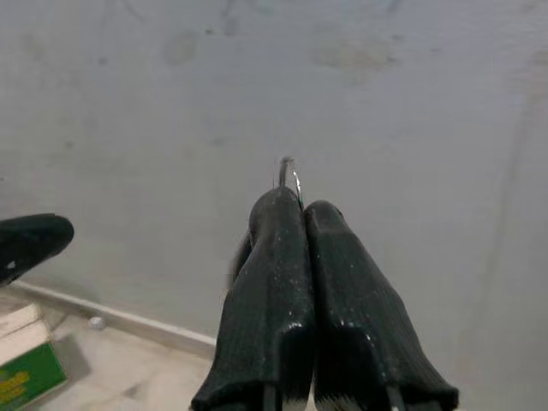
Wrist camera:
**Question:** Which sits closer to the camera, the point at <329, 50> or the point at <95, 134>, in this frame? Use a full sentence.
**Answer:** In the comparison between the point at <329, 50> and the point at <95, 134>, the closer to the camera is the point at <329, 50>.

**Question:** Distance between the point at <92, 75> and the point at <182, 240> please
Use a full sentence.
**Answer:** The direct distance between the point at <92, 75> and the point at <182, 240> works out to 16.2 inches.

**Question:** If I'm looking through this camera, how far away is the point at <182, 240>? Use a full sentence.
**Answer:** The estimated depth of the point at <182, 240> from the camera is 32.0 inches.

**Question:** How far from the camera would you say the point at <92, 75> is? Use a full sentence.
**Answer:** From the viewpoint of this photo, the point at <92, 75> is 29.5 inches away.

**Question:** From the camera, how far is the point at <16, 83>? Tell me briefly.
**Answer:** The depth at the point at <16, 83> is 31.4 inches.

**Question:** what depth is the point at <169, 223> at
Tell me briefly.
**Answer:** The point at <169, 223> is at a depth of 31.9 inches.

